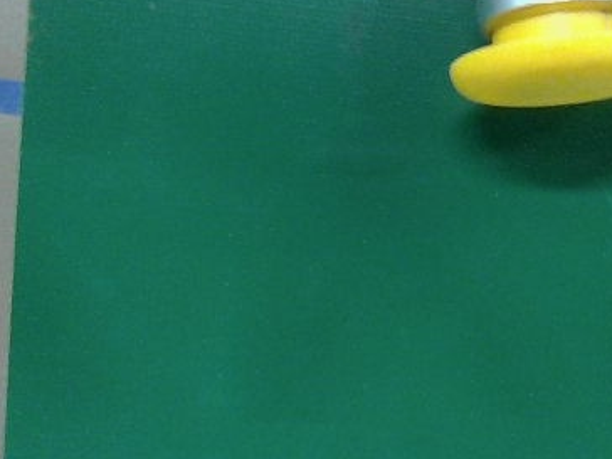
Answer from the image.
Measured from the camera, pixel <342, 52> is 16 centimeters away.
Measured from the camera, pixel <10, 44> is 24 centimeters away.
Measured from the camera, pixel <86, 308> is 17 centimeters away.
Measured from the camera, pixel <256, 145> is 16 centimeters away.
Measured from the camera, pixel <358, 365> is 16 centimeters away.
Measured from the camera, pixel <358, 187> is 16 centimeters away.
